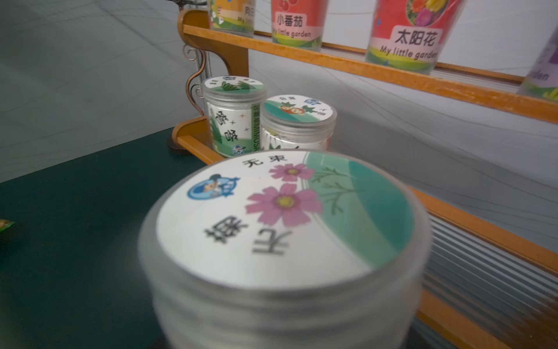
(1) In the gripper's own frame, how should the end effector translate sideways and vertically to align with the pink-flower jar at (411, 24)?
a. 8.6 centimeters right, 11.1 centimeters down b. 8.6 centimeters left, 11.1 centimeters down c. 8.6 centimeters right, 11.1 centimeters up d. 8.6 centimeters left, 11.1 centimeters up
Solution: c
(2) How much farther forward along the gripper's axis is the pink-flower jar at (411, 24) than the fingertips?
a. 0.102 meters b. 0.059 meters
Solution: a
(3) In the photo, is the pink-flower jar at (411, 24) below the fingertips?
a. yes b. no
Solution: b
